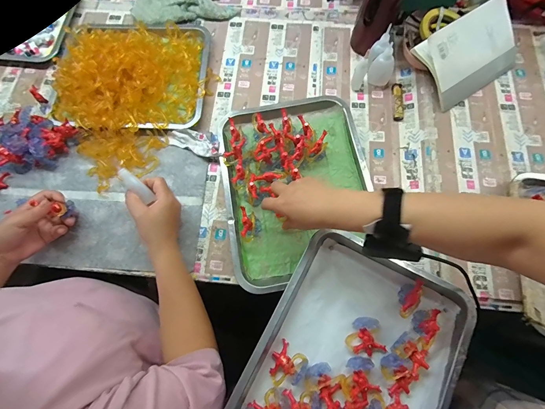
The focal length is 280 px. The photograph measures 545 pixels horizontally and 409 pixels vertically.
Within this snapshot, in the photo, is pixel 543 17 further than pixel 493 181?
Yes

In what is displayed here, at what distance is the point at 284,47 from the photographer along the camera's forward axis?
0.632 meters

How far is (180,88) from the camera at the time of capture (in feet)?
1.939

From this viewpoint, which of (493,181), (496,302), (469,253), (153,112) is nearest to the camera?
(469,253)

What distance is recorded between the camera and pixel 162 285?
43.3 centimetres

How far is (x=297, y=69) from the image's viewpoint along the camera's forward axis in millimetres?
613

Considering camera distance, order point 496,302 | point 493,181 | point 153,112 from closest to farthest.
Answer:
point 496,302 → point 493,181 → point 153,112

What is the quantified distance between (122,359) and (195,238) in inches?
8.28

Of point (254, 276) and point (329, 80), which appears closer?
point (254, 276)

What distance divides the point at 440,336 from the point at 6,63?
98.9cm

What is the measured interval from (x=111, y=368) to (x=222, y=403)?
5.96 inches

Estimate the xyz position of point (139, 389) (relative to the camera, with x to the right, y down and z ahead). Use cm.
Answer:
(-15.3, 21.3, 32.8)

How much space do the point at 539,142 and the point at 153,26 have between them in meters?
0.812

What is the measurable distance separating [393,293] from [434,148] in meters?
0.277

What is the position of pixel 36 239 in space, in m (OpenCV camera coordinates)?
(-0.398, 0.059, 0.481)

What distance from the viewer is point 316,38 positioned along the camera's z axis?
0.635 metres

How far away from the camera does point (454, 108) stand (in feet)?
1.789

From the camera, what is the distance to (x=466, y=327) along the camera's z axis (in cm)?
40.3

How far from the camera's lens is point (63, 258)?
50.2 cm

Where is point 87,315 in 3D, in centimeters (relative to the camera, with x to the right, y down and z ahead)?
(-25.1, 15.1, 38.8)

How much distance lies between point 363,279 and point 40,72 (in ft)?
2.594

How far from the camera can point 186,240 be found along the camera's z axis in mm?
509
